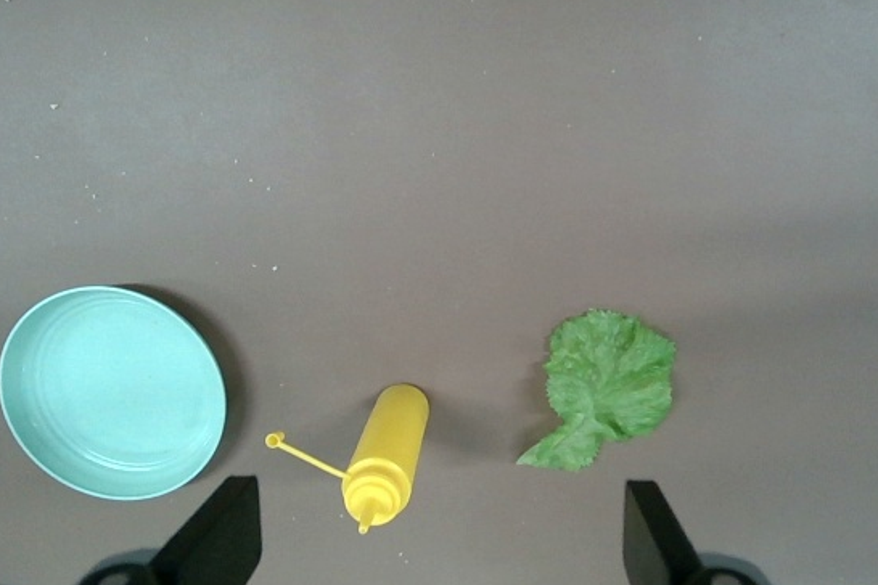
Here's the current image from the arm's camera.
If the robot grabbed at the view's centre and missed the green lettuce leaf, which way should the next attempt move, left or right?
right

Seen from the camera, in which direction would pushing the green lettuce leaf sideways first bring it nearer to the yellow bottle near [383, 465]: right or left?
left

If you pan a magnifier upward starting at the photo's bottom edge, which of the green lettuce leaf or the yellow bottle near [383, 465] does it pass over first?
the yellow bottle

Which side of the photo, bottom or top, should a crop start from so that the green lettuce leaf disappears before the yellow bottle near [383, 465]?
top

